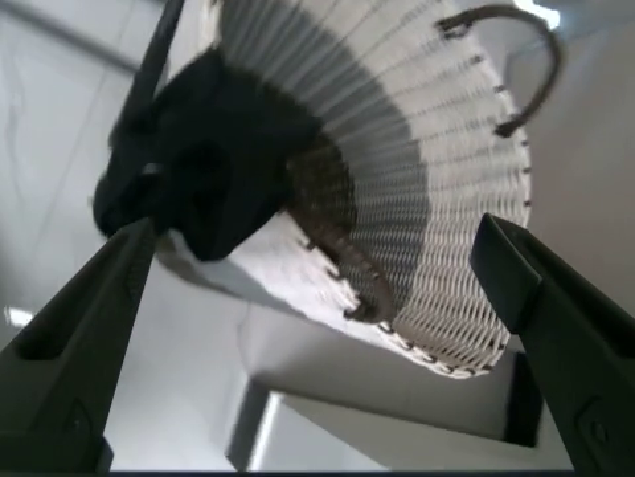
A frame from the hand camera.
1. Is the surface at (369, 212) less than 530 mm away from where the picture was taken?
No
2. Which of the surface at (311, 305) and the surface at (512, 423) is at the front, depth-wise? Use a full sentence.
Of the surface at (311, 305) and the surface at (512, 423), the camera is closer to the surface at (311, 305).
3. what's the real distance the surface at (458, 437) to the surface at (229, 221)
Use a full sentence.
The actual distance between the surface at (458, 437) and the surface at (229, 221) is close to 800 mm.
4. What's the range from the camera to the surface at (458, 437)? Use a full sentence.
Measured from the camera, the surface at (458, 437) is 871 mm away.
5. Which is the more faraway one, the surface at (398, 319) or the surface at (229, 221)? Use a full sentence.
Given the surface at (398, 319) and the surface at (229, 221), the farther one from the lens is the surface at (398, 319).
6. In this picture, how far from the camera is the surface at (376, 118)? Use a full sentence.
The surface at (376, 118) appears at a camera distance of 632 mm.
